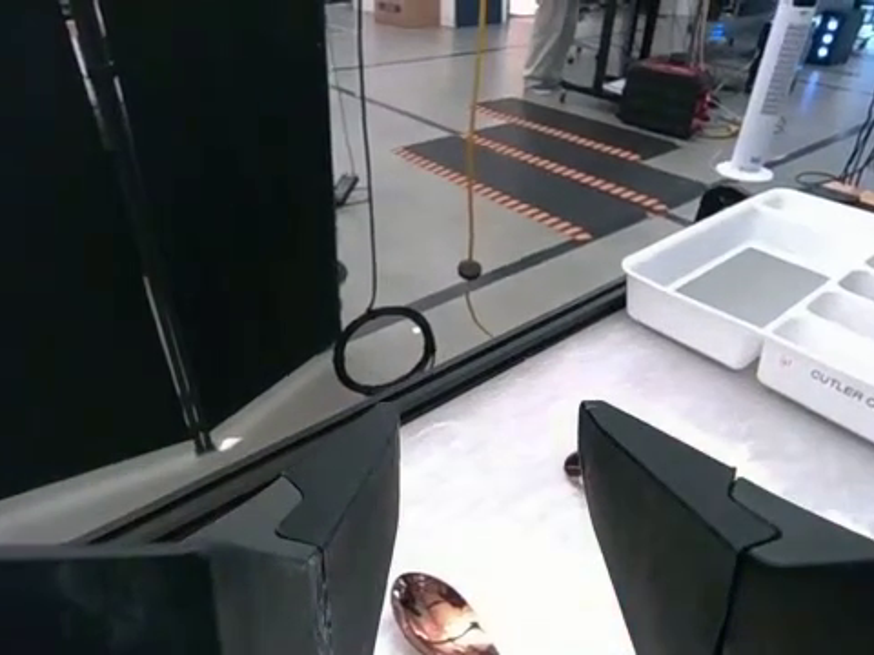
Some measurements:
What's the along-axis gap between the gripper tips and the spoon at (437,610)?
4.6 in
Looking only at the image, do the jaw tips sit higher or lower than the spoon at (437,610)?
higher
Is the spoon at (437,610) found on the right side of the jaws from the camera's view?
no
